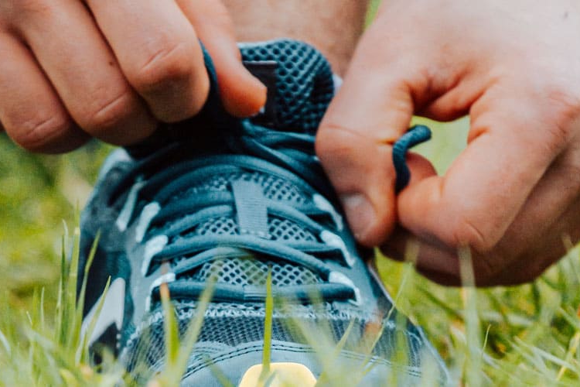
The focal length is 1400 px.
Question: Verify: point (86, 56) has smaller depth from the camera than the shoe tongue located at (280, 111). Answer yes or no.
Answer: yes

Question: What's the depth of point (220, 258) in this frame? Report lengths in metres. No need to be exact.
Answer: 0.39 m

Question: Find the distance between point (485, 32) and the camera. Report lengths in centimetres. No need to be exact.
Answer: 39 cm

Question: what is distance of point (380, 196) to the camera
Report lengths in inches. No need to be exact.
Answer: 16 in

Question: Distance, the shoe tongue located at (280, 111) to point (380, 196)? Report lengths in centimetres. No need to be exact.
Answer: 5 cm

